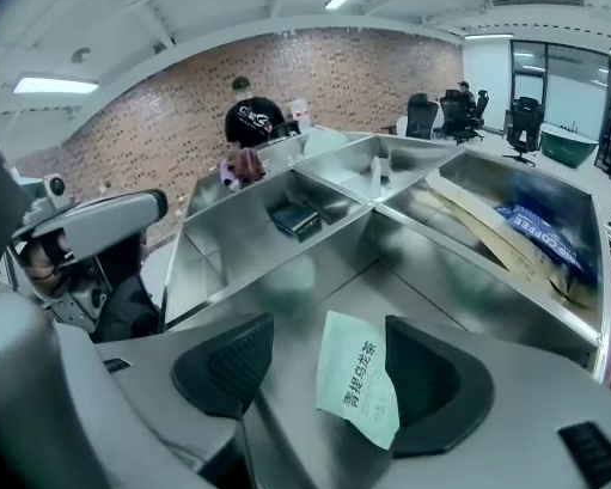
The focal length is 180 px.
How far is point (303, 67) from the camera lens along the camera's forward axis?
7.712ft

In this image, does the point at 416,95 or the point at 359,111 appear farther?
the point at 359,111

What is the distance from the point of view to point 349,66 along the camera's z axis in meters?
2.48

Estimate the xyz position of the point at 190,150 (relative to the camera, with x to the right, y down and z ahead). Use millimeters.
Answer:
(-2042, -1579, 2679)

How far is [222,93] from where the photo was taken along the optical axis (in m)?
2.31

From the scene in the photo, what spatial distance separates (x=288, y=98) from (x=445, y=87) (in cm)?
472.4

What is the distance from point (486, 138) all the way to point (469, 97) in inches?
51.99

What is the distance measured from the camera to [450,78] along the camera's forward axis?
2941 mm

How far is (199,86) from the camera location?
2.12 metres

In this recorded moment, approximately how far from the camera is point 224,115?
2.53m

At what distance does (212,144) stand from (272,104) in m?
1.58

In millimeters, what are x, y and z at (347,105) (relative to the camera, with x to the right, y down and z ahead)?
(775, -2799, 2965)

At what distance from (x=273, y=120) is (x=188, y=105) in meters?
1.83

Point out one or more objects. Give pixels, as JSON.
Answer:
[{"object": "pale green packet", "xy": [355, 385]}]

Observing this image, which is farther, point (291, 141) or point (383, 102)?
point (383, 102)

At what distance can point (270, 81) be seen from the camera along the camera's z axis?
2390 millimetres

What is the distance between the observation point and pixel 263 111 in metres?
1.72

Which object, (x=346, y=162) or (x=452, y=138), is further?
(x=452, y=138)
